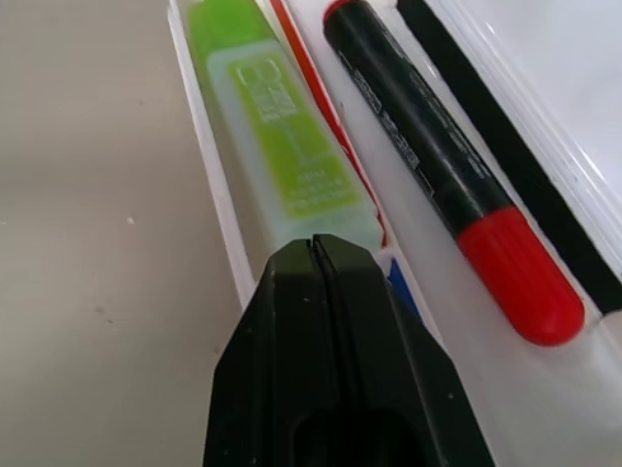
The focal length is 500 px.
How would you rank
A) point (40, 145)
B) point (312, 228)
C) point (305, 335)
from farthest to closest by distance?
point (40, 145)
point (312, 228)
point (305, 335)

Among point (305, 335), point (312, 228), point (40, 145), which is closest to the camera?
point (305, 335)

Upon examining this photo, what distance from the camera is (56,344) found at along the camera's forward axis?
4.93 inches

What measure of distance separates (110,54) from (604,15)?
0.16 m

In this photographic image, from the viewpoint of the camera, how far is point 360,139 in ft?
0.53

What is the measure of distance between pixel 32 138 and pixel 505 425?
0.16 metres

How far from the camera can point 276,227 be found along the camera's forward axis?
124 millimetres

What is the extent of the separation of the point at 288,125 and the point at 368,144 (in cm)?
3.4

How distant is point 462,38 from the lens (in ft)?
0.54

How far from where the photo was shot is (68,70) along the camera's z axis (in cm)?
17.3

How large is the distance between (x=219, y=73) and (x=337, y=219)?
6.3cm

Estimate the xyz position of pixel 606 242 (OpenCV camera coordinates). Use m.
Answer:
(0.077, 0.002, 0.136)

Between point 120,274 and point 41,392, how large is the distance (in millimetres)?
35

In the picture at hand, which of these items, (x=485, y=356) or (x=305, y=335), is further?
(x=485, y=356)

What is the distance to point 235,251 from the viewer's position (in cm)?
13.9

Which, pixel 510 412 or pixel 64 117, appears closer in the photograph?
pixel 510 412

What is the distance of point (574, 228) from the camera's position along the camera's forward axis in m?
0.14

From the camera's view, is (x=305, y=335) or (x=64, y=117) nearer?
(x=305, y=335)

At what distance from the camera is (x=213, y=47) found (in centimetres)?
15.4

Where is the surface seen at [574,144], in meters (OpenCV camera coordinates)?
(0.074, -0.025, 0.145)

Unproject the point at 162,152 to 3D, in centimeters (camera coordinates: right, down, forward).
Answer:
(-4.8, -2.6, 15.8)

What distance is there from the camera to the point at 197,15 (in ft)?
0.53

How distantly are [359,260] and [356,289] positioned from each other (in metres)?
0.01
